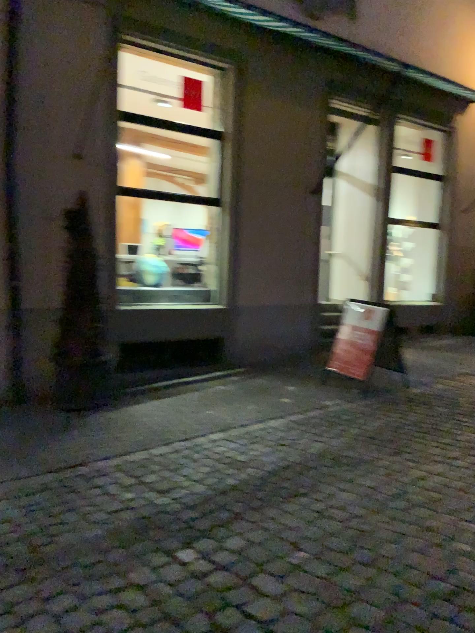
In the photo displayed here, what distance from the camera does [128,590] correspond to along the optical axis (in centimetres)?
236

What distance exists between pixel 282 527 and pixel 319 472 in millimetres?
833

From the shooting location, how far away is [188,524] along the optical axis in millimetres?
2982

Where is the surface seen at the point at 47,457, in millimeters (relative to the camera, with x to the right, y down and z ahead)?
(-1482, 1157, 4109)

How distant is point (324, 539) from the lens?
2.73 metres

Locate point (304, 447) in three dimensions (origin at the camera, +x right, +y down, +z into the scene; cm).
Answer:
(54, 110, 419)

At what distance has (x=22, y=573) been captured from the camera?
8.28 ft

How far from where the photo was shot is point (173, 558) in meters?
2.62

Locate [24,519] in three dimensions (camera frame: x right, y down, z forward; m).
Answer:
(-1.26, 1.25, 3.12)

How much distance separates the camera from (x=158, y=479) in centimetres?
364

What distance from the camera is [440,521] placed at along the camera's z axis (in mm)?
2859

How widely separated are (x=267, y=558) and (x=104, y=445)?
7.09 feet

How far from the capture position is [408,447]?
161 inches

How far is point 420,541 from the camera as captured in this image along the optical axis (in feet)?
8.72
